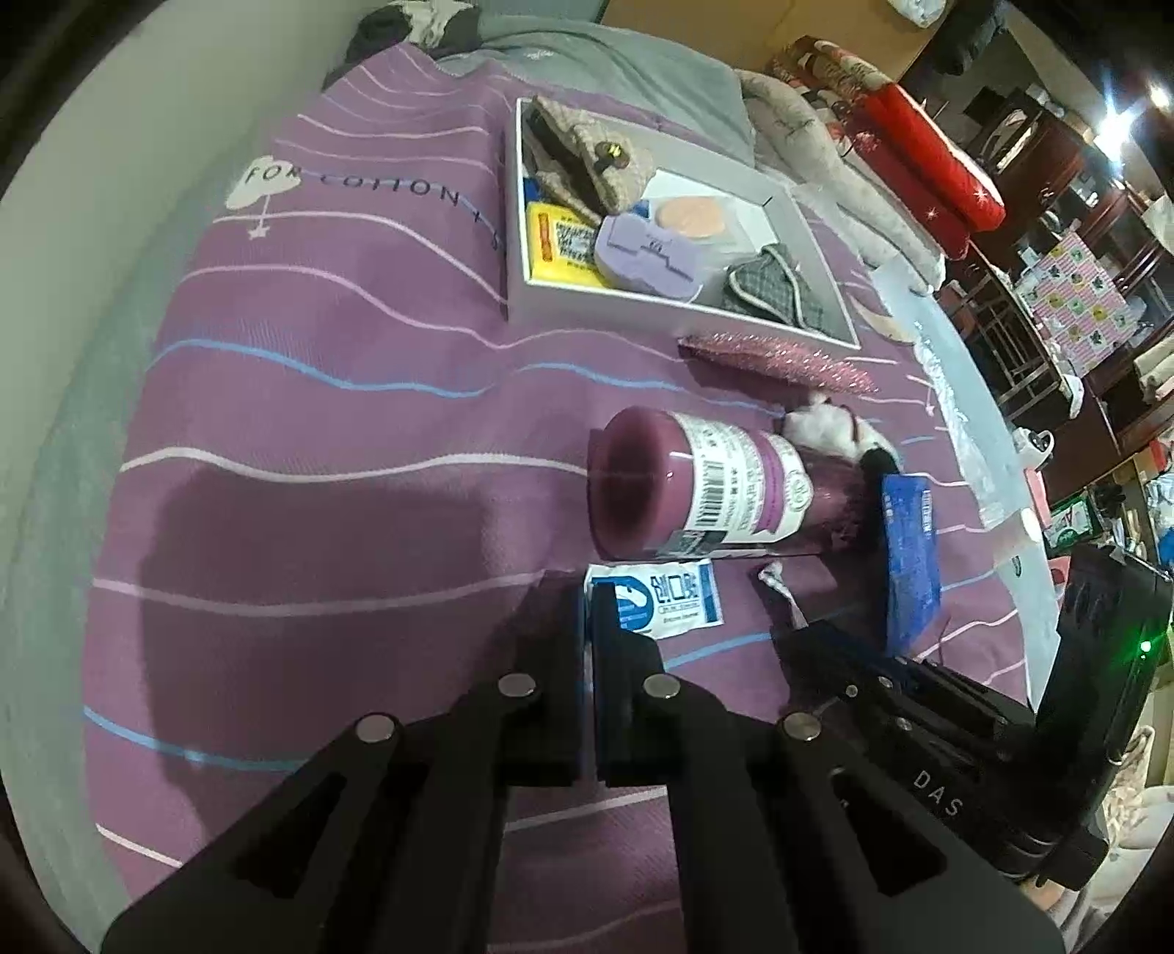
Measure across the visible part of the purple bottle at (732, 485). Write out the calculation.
Real span ~ 4.8 cm
Opposite edges: (731, 425), (735, 555)
Span in pixels = sqrt((735 - 731)**2 + (555 - 425)**2) = 130 px
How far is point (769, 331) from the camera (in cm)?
25.4
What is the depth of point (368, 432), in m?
0.14
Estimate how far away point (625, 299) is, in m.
0.22
